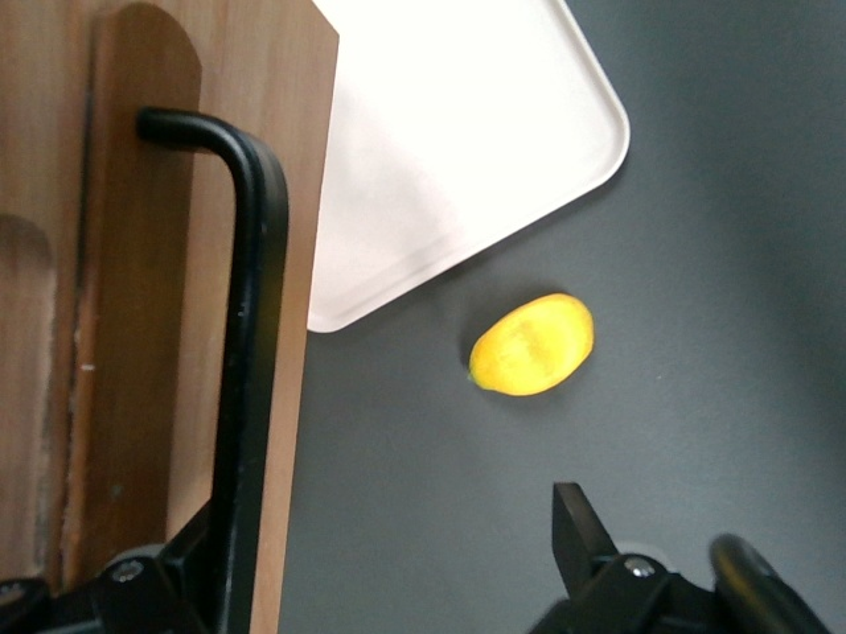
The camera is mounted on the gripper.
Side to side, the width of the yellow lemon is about 0.053 metres.
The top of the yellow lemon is 0.042 metres above the tabletop.
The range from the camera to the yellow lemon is 0.318 metres.
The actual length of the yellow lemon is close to 0.086 metres.
